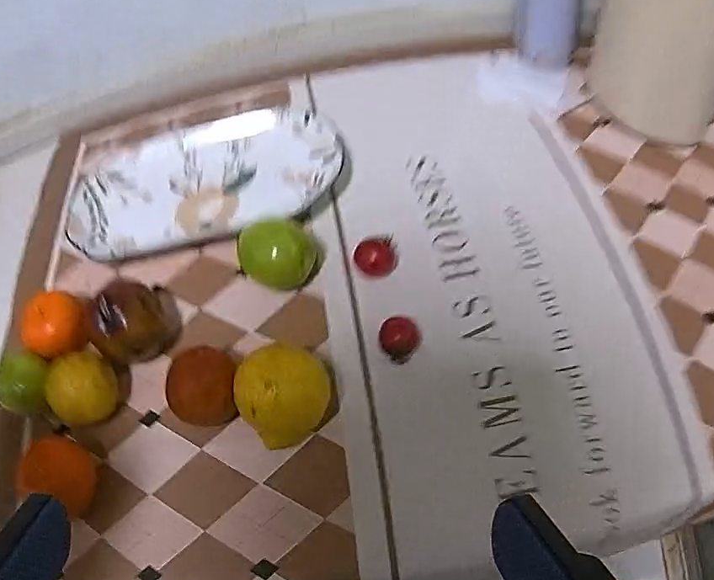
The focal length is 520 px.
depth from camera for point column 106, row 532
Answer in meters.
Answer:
roughly 0.314m
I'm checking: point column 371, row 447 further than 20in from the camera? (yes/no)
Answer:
no
